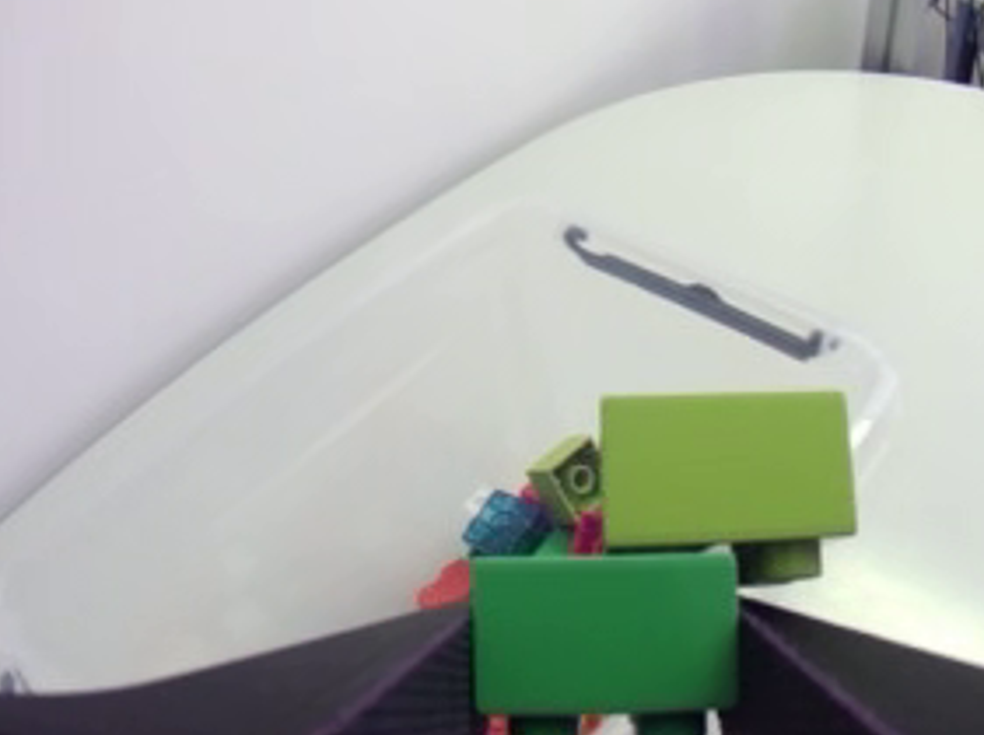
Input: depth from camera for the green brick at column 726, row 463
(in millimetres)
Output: Around 94 millimetres.
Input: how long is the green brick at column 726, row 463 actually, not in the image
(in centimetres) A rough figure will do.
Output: It comes to about 3 centimetres.
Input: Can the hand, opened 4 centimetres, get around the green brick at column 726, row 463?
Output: Yes.
